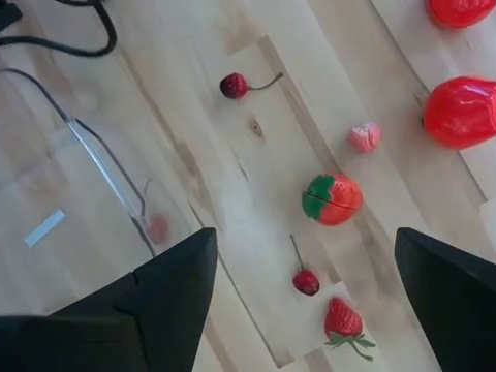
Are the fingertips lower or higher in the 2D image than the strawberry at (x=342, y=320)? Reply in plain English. The fingertips are higher in the 2D image.
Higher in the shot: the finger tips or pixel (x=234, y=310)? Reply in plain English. The finger tips are higher in the shot.
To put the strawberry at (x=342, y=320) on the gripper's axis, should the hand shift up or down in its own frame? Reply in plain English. For pointing at the strawberry at (x=342, y=320), the required vertical shift in the end effector's frame is down.
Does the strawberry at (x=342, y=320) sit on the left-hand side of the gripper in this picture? no
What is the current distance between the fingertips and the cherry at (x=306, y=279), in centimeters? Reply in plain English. The separation between the fingertips and the cherry at (x=306, y=279) measures 18.5 centimeters.
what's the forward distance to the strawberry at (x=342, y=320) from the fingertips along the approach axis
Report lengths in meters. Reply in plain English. Counting only the direction the gripper points, the strawberry at (x=342, y=320) is ahead of the jaw tips by 0.123 meters.
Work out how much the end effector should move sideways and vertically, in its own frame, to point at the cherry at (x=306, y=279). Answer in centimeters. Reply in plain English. The alignment correction needed for the cherry at (x=306, y=279) in the tool frame is 0.9 centimeters to the right and 11.9 centimeters down.
